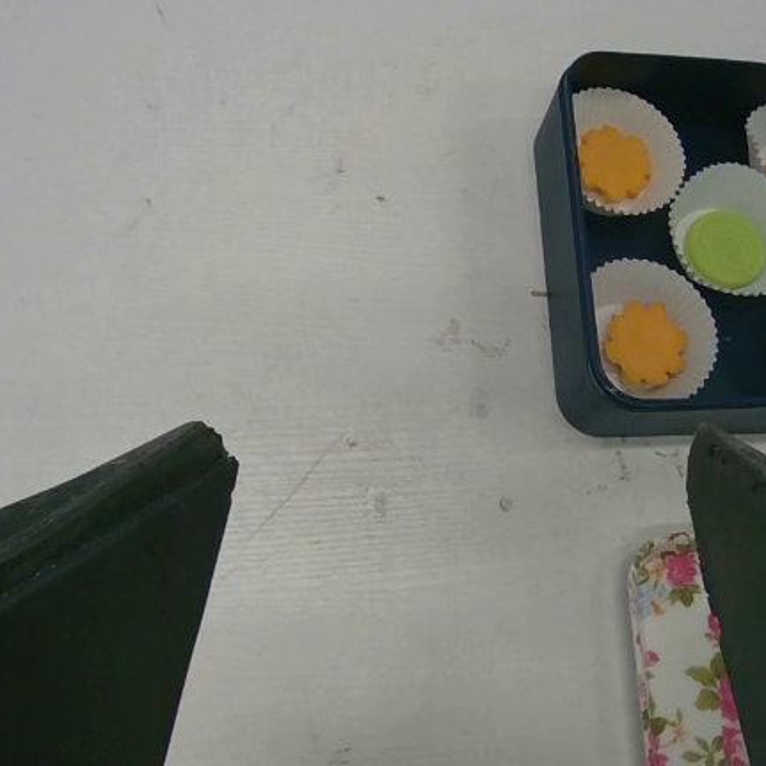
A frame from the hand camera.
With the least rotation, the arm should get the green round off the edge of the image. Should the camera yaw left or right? left
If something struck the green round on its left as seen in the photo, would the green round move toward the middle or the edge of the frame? the edge
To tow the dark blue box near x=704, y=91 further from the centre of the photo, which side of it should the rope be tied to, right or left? right
